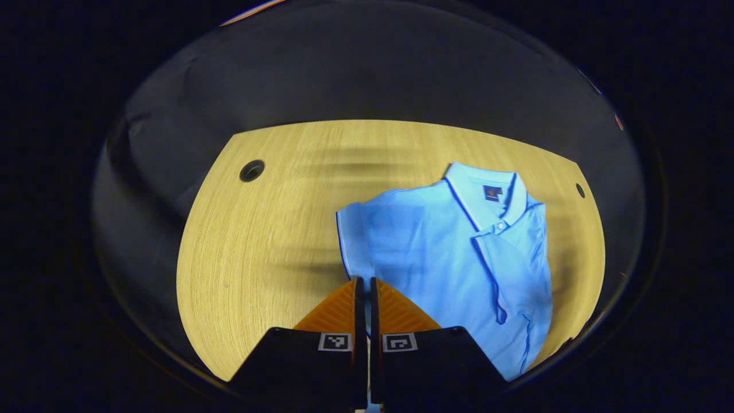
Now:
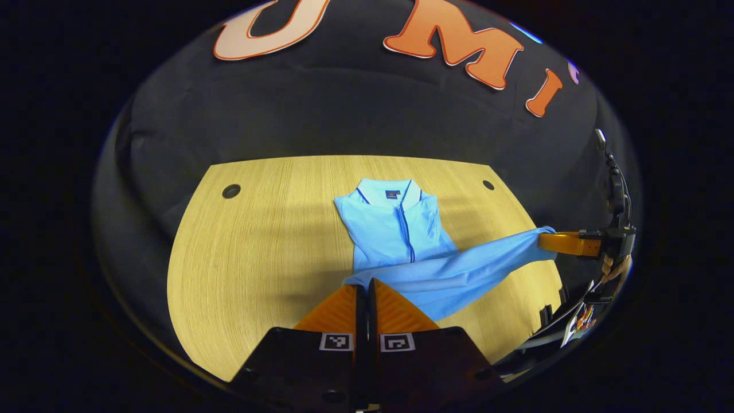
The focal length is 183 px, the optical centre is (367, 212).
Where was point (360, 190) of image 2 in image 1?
[449, 180]
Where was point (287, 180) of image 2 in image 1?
[334, 155]
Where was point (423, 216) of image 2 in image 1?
[529, 236]
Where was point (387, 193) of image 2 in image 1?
[486, 190]
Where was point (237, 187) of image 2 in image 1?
[260, 164]
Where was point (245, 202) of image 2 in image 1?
[269, 187]
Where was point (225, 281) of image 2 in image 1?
[239, 309]
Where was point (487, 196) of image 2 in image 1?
[580, 203]
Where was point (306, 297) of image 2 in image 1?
hidden
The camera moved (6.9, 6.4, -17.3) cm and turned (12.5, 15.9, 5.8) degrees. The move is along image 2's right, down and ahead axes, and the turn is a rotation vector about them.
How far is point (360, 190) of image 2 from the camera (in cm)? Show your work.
In image 1: (449, 180)
Lens distortion: too large to triangulate
Depth by eye ≈ 48.5 cm
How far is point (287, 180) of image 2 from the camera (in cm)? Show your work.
In image 1: (334, 155)
Lens distortion: too large to triangulate
Depth by eye ≈ 49.1 cm
